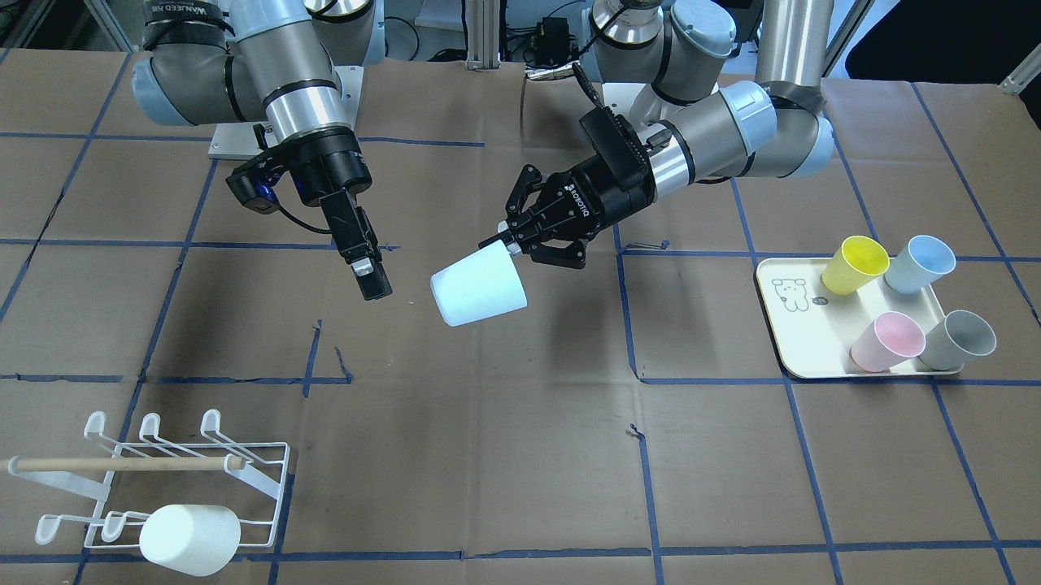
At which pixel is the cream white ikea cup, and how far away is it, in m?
(193, 539), 0.589 m
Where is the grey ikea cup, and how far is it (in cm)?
(961, 336), 88.0 cm
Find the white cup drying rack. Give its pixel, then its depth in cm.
(143, 474), 76.5 cm
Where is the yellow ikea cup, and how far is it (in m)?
(858, 260), 0.944 m
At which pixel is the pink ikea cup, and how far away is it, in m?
(893, 338), 0.877 m
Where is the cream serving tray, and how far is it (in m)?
(816, 328), 0.923 m
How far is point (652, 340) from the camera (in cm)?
90.0
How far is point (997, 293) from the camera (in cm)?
98.0
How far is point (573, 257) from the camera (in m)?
0.579
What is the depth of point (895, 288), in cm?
96.1
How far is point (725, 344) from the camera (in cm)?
90.5
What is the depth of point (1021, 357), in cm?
91.7
